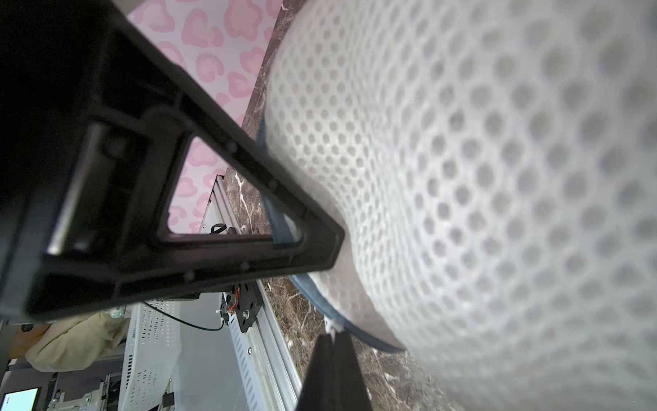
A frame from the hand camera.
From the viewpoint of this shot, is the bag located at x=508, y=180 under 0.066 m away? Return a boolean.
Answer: True
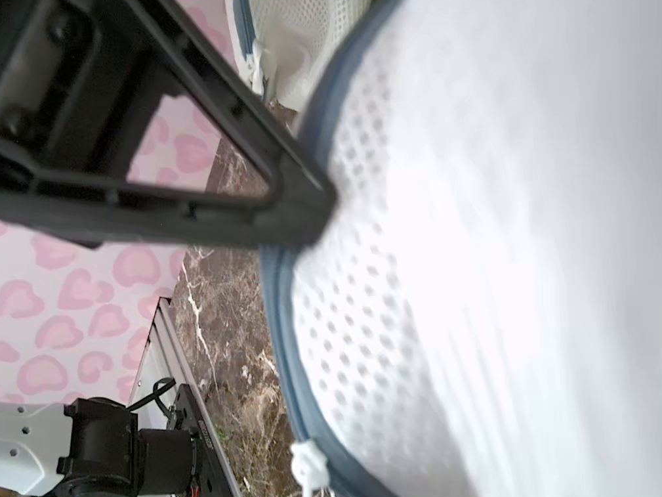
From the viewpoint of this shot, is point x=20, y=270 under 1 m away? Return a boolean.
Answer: True
